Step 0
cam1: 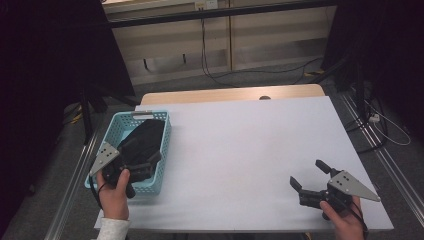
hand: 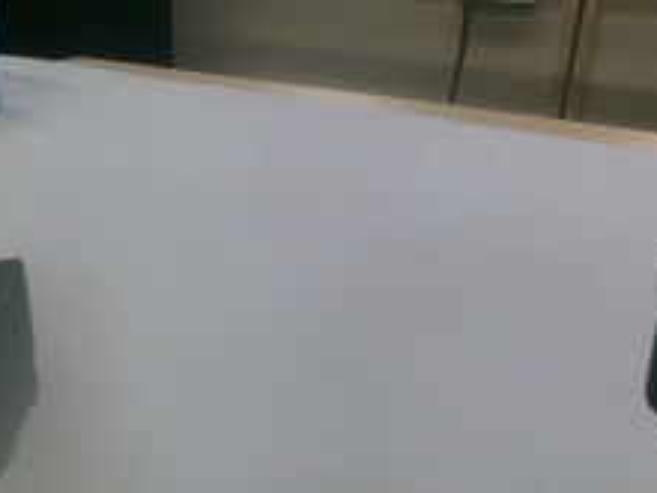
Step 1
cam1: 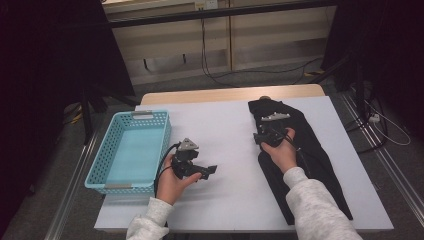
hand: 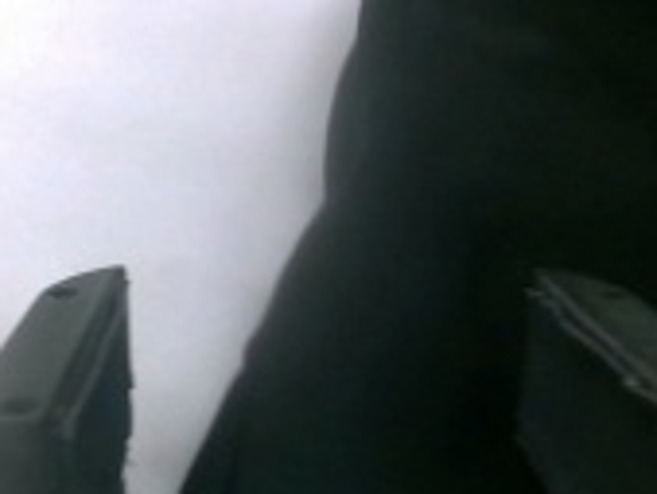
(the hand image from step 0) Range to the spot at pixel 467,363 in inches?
Around 9.1 in.
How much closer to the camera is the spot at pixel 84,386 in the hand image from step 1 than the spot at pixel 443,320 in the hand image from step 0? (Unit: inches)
7.0 in.
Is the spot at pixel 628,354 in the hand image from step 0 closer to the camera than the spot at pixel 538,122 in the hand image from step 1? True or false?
False.
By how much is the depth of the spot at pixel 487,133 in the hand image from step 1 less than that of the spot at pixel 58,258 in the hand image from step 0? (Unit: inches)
6.4 in.
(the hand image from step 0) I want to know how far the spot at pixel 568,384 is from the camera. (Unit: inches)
Around 8.8 in.
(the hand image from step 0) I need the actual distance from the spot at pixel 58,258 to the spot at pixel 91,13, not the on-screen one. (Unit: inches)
Around 43.2 in.
